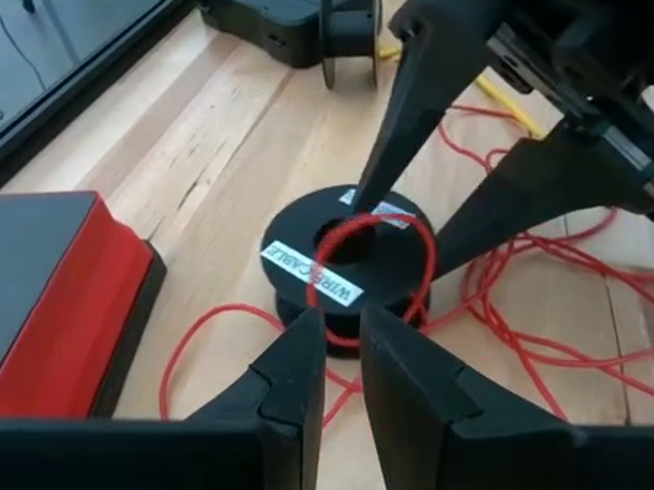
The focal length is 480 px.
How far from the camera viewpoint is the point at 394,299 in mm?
169

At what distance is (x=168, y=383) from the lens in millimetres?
188

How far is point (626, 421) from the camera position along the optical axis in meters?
0.165

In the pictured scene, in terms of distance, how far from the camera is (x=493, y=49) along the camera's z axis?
15.9cm

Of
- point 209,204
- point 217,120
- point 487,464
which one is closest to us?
point 487,464

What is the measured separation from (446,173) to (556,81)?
0.347ft

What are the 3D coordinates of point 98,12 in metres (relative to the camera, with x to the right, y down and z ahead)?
(-1.220, -1.243, 2.456)

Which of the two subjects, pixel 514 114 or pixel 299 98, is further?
pixel 299 98

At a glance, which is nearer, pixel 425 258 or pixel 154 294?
pixel 425 258

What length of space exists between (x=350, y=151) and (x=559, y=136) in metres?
0.134

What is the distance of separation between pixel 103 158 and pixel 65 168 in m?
0.025

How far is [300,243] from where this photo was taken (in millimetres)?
190

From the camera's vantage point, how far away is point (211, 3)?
1.309 feet

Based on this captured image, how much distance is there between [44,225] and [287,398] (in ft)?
0.520

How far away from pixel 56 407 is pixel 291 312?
88 mm

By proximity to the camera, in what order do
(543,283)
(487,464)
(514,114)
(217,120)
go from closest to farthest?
1. (487,464)
2. (543,283)
3. (514,114)
4. (217,120)

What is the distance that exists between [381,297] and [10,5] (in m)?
3.522

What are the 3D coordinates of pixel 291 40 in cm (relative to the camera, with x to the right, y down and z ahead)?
(-2.6, -14.7, 33.8)

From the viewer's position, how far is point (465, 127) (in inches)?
11.27

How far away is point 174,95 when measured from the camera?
34.8cm

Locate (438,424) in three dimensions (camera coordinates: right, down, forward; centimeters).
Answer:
(1.4, 2.3, 6.2)

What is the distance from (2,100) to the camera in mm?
1934

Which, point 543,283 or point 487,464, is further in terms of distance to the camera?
point 543,283
